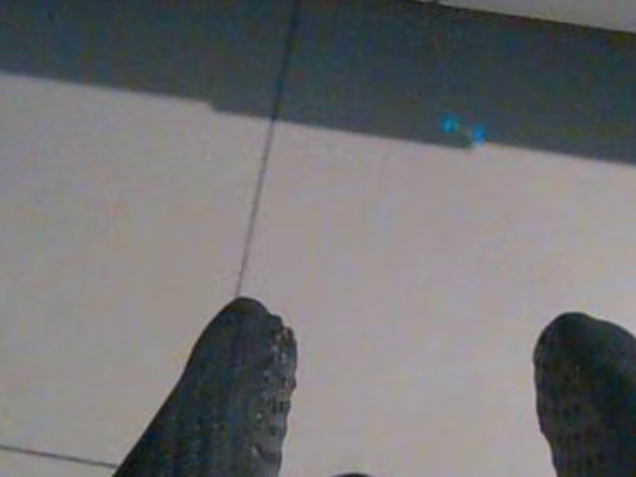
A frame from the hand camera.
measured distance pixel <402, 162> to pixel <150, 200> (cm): 25
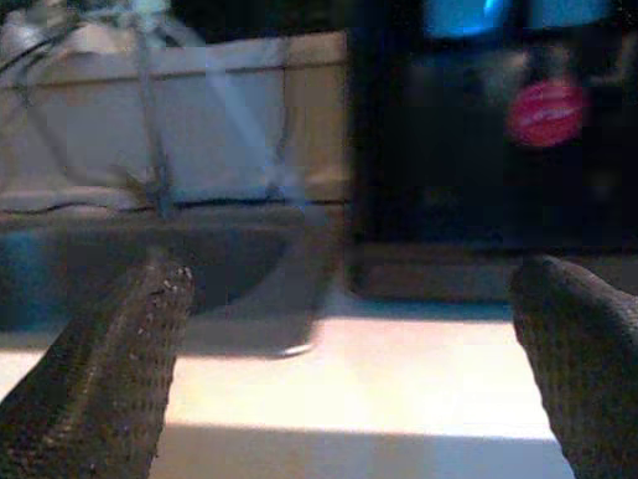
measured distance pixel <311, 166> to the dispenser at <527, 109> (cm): 37
